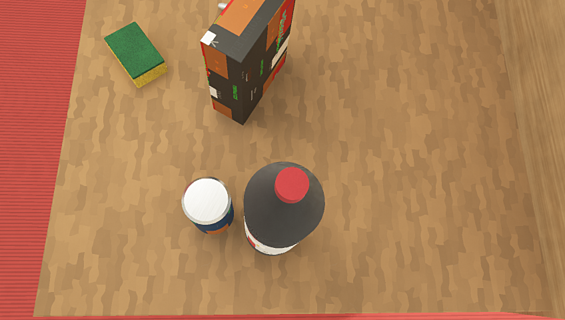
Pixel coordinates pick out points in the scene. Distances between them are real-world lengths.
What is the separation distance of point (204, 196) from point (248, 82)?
0.581 feet

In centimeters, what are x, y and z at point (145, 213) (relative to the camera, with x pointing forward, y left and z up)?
(63.7, 22.0, -8.5)

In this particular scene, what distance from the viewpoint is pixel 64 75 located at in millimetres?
1528

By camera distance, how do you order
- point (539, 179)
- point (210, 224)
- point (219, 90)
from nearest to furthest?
point (210, 224) → point (219, 90) → point (539, 179)

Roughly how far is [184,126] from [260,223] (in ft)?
1.123

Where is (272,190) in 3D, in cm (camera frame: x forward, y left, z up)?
(37.3, 0.9, -2.9)

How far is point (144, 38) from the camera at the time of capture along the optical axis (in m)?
0.687

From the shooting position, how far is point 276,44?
1.995ft

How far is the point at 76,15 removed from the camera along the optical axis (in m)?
1.608

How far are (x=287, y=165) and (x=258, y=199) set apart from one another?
51mm

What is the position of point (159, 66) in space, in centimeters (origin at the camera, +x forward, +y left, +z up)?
(68.3, 21.2, 16.1)

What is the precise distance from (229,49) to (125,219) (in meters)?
0.326

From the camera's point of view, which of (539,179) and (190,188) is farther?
(539,179)

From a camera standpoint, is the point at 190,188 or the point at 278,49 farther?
the point at 278,49

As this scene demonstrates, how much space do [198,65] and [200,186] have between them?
28.5 cm

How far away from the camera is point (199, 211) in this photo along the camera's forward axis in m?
0.524

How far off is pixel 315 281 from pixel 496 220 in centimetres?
33.2

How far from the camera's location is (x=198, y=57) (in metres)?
0.728

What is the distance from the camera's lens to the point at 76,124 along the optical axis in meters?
0.671

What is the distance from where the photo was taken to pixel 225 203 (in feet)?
1.739

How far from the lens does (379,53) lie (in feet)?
2.501

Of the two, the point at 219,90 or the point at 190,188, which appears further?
the point at 219,90

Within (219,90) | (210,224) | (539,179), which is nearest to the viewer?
(210,224)
